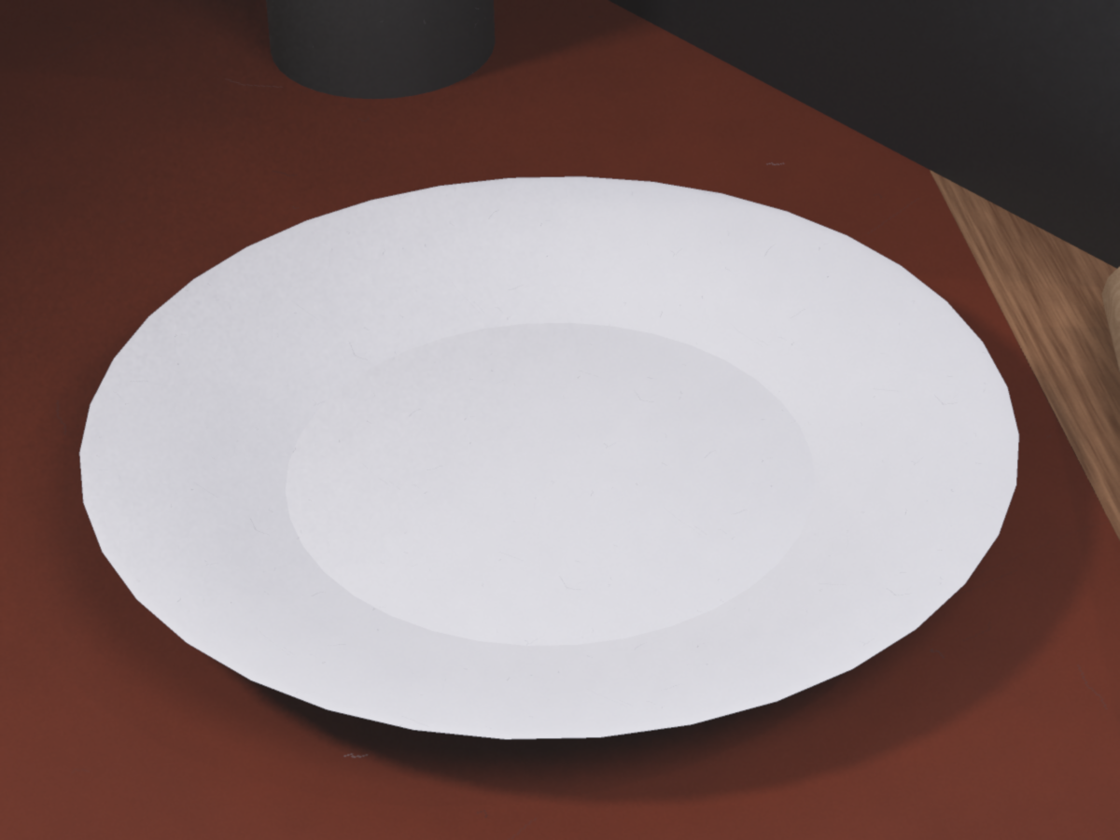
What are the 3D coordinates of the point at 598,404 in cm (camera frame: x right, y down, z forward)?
(1.1, -0.4, 75.3)

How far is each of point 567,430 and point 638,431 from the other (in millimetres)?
19

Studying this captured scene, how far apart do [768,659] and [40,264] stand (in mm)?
287

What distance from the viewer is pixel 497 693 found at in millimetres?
644

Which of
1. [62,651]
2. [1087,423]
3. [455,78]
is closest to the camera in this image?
[62,651]

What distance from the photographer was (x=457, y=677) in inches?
25.69

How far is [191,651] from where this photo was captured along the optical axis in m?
0.679

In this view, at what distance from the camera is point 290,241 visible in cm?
79.2

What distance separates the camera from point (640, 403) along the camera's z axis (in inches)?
29.64

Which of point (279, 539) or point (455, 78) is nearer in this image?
point (279, 539)

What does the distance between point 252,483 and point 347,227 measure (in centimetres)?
10.8

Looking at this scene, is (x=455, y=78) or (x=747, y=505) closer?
(x=747, y=505)

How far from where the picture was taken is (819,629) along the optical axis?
25.94 inches

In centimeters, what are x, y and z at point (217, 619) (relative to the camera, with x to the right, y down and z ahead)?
(-8.3, 4.8, 66.1)

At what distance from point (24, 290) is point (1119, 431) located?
0.319 meters

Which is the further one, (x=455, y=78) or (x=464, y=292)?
(x=455, y=78)

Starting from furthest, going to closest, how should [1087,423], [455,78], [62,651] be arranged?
[455,78]
[1087,423]
[62,651]

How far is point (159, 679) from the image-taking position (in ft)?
2.200

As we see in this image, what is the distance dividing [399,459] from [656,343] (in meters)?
0.088

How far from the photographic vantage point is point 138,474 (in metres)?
0.709

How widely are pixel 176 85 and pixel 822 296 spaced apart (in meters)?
0.253

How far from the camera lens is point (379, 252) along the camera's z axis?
2.609 feet

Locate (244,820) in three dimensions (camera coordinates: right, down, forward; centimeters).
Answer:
(-7.3, 9.2, 63.1)
